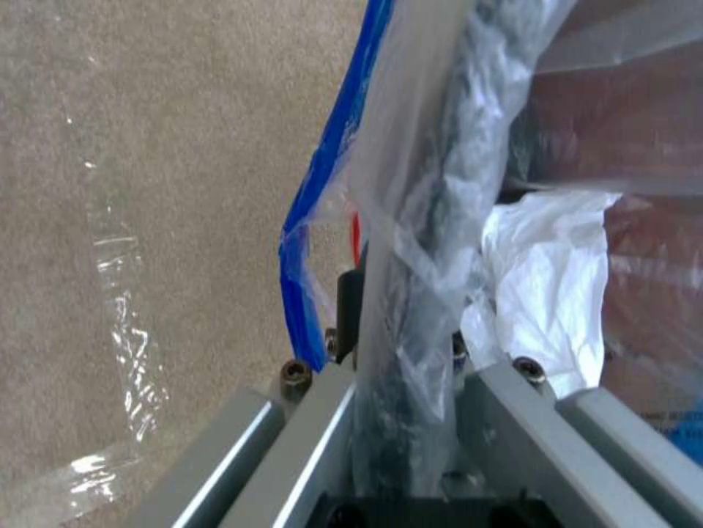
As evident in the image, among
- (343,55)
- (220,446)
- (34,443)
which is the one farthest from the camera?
(343,55)

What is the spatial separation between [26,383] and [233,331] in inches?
8.28

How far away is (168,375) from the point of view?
40.6 cm

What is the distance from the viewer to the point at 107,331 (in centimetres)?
39.0

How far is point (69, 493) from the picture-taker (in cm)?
37.3

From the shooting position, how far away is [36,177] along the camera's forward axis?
1.244 ft

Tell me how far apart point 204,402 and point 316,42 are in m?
0.376

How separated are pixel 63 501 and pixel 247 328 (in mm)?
228

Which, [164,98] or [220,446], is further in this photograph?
[164,98]

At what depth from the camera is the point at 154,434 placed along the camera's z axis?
1.310ft

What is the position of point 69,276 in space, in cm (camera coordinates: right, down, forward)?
(-30.5, 1.1, 38.4)

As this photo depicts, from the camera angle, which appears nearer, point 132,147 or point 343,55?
point 132,147

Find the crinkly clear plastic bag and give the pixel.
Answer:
(410,219)

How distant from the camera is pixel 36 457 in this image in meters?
0.367

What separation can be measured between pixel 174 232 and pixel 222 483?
0.392 metres

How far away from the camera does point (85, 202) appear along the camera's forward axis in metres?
0.390

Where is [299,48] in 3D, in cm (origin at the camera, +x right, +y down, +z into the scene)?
(-6.8, -21.5, 47.6)

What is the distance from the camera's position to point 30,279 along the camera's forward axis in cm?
37.7
